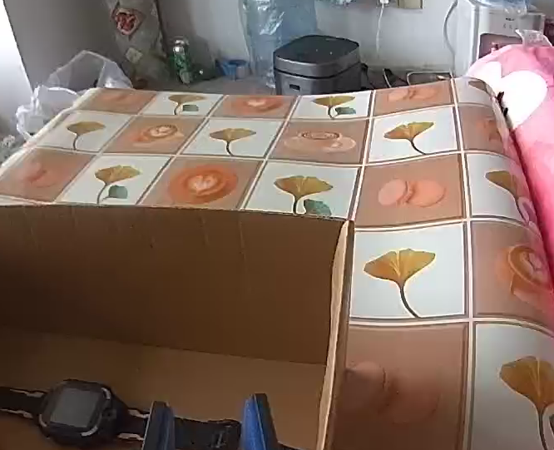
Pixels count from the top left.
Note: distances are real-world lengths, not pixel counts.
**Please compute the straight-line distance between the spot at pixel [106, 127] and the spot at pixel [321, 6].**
~145.2 cm

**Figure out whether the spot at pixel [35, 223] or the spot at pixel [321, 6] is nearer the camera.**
the spot at pixel [35, 223]

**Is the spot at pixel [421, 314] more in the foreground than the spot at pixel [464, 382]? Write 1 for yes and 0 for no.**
0

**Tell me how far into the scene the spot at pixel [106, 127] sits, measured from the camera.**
~61.2 cm

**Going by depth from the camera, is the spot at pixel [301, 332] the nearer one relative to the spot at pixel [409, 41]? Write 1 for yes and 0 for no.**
1

